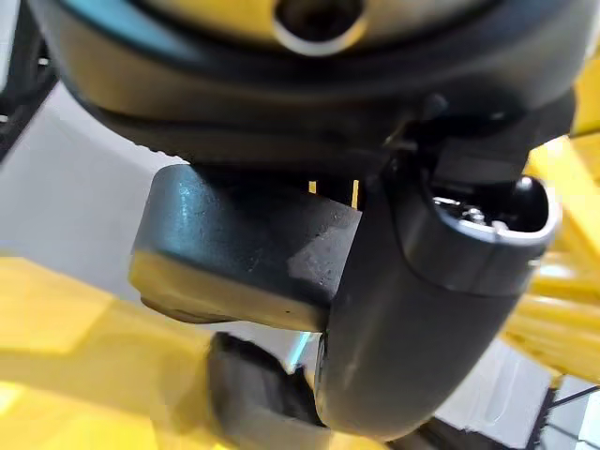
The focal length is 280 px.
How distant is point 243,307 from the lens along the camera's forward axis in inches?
3.43

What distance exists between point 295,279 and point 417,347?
38 millimetres

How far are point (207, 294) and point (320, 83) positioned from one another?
6.5 cm

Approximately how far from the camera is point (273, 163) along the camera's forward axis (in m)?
0.067

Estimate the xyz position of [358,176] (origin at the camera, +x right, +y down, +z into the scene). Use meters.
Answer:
(0.011, -0.014, 0.069)

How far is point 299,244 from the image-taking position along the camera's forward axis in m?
0.091

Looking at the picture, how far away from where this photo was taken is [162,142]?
0.062m

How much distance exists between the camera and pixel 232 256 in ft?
0.274

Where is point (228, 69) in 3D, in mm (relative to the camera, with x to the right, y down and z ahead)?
(-14, -28, 47)

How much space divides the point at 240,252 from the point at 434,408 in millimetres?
70

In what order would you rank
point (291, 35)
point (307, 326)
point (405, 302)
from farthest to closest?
point (307, 326) > point (405, 302) > point (291, 35)

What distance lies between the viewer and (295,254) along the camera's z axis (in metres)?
0.089

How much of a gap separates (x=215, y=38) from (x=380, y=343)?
7.1 cm

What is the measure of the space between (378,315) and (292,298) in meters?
0.027

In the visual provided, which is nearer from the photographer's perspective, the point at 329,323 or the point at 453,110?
the point at 453,110

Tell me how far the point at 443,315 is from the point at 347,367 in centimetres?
3.2

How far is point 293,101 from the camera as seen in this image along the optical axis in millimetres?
50

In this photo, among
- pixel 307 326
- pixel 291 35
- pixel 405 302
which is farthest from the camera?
pixel 307 326

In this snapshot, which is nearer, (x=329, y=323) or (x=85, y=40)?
(x=85, y=40)

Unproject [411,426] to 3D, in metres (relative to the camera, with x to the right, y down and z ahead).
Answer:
(0.030, 0.058, 0.087)

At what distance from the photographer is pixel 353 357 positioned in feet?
0.253

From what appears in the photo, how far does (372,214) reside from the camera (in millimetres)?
67
